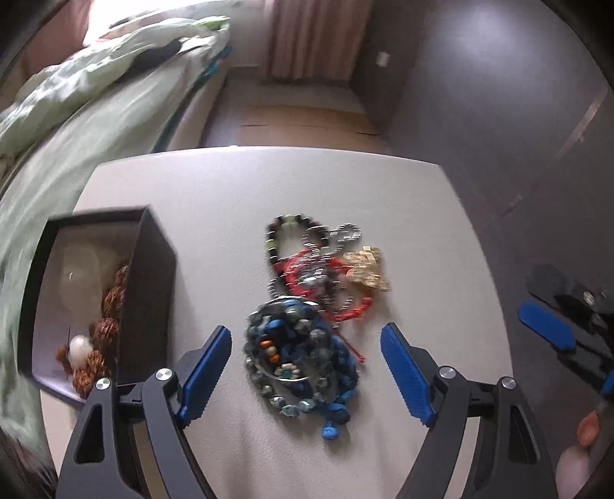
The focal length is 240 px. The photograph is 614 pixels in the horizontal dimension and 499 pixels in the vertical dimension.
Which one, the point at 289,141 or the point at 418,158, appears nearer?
the point at 418,158

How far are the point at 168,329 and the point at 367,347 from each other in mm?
125

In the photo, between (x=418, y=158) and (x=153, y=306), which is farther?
(x=418, y=158)

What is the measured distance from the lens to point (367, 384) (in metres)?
0.13

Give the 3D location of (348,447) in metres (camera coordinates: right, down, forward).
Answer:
(0.025, 0.110, 0.107)

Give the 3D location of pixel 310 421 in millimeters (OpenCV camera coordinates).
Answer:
(2, 91, 113)

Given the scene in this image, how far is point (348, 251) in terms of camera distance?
0.17 metres

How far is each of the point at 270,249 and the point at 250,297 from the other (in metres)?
0.03

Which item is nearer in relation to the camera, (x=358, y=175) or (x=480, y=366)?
(x=480, y=366)

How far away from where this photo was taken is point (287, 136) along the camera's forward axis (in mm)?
919

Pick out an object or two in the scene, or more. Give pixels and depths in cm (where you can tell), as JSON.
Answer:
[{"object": "blue bead bracelet", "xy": [301, 355]}, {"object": "open black box", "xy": [147, 292], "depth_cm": 10.2}, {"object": "white table", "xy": [238, 184], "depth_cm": 18.0}]

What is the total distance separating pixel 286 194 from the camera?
7.16 inches

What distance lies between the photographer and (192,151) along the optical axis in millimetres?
194

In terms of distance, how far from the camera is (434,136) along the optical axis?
2.177 ft

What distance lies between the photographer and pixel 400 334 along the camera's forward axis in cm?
9.5

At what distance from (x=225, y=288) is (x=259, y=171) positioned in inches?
4.18

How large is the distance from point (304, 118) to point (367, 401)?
119.1 cm

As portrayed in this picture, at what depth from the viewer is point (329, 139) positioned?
3.096ft
